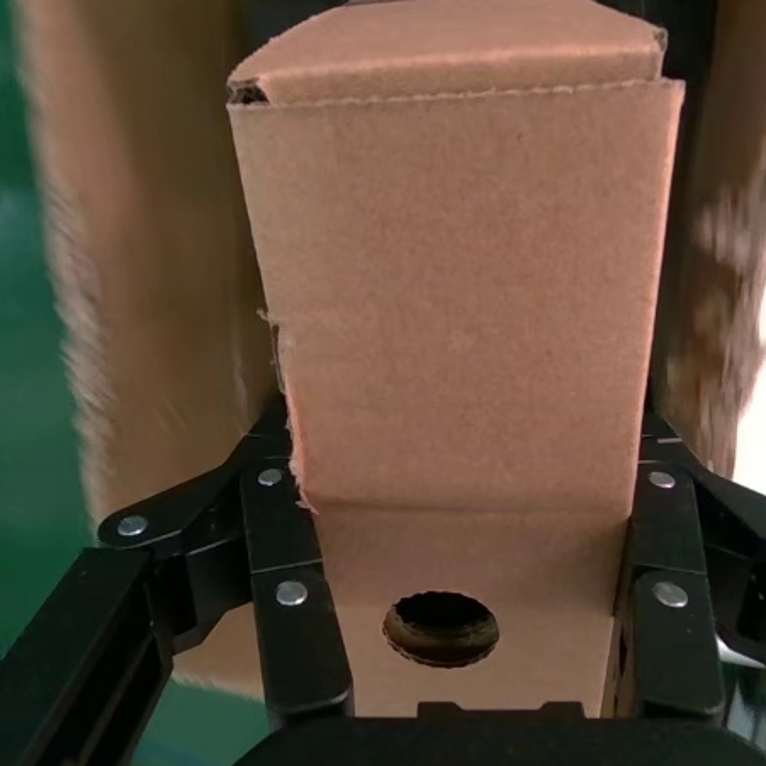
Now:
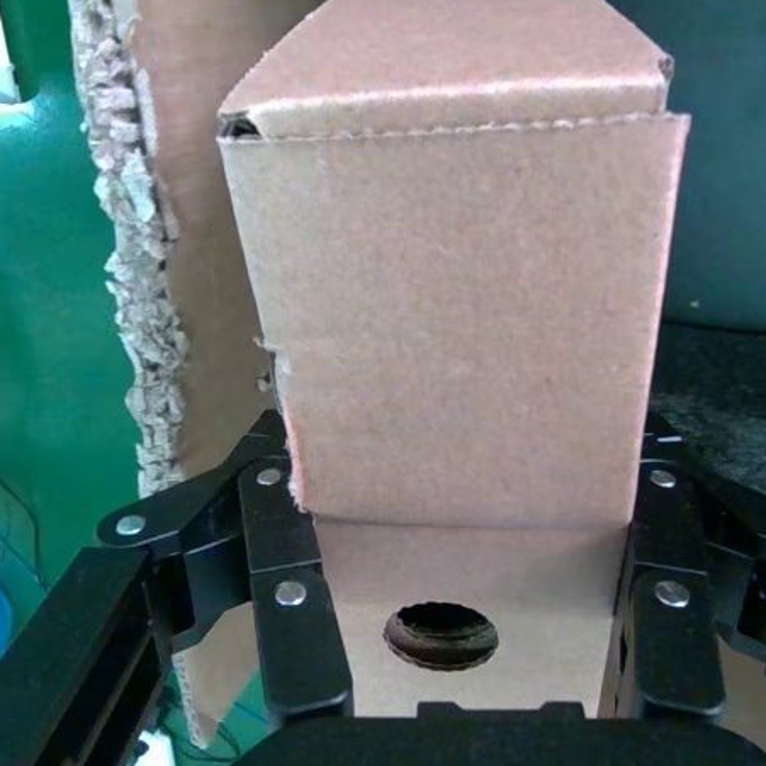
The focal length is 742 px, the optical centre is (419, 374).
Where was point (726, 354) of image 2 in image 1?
hidden
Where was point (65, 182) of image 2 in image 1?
[22, 280]
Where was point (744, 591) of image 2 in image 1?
on the gripper
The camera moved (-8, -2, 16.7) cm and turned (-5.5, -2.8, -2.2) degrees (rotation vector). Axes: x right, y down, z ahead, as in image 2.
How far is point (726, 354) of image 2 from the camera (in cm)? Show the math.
Match in image 1: hidden, so can't triangulate
Estimated depth: about 36.8 cm
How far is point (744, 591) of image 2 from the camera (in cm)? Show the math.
Match in image 1: it moves with the camera, so can't triangulate
Estimated depth: about 12.2 cm
